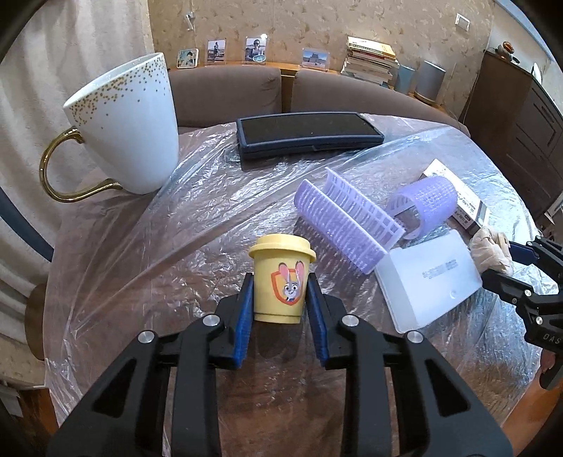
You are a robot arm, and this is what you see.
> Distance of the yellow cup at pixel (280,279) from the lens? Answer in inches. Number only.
4.0
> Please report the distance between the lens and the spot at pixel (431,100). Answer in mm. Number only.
799
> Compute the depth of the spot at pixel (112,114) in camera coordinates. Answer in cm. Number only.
9.4
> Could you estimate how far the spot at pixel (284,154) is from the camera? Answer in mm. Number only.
202
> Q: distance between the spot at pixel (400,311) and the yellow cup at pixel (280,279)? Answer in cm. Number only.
8.1
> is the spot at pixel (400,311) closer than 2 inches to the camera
No.
